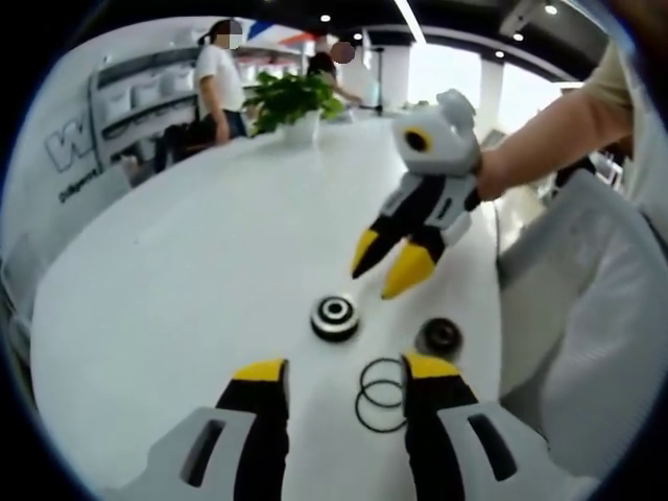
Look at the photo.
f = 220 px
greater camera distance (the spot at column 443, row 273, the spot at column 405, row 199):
The spot at column 443, row 273
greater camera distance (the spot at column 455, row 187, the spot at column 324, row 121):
The spot at column 324, row 121
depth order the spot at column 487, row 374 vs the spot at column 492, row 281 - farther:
The spot at column 492, row 281
